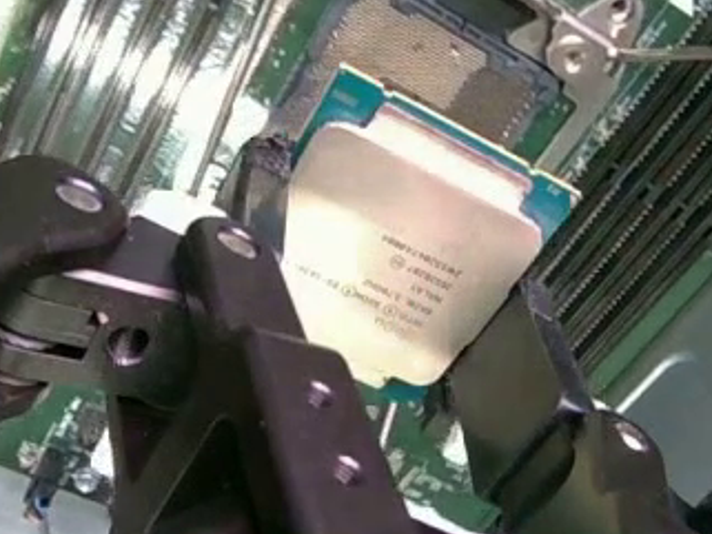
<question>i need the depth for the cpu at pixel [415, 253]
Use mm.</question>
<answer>148 mm</answer>
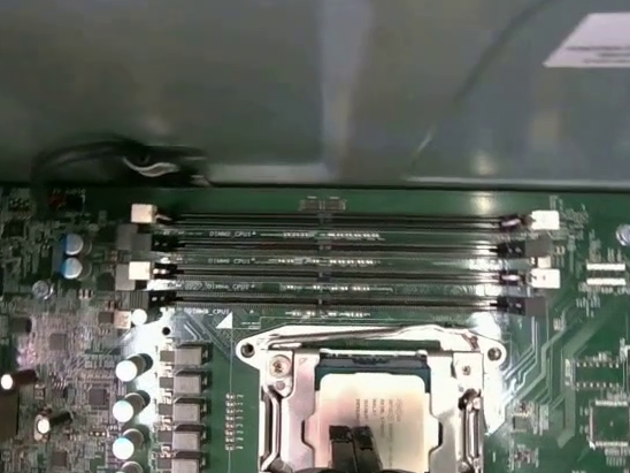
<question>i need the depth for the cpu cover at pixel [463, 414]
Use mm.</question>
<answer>165 mm</answer>
